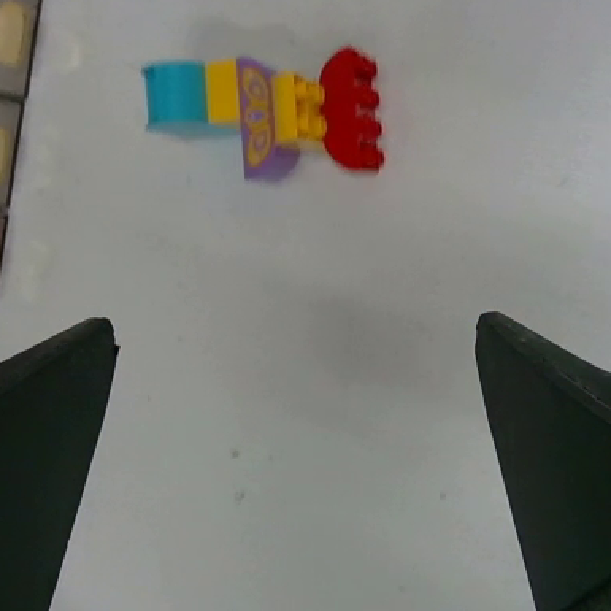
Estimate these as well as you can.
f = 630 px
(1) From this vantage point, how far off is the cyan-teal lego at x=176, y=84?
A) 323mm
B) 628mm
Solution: A) 323mm
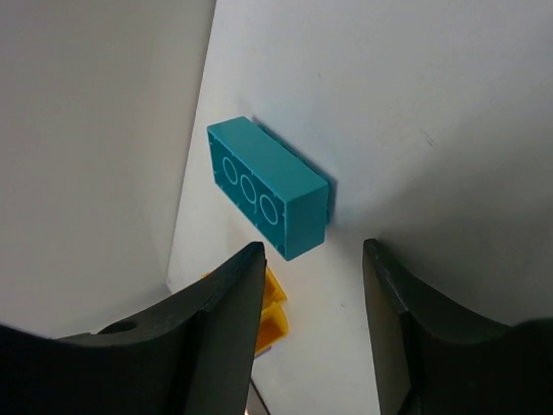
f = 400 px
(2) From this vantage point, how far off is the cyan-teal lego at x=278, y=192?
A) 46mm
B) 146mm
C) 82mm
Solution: B) 146mm
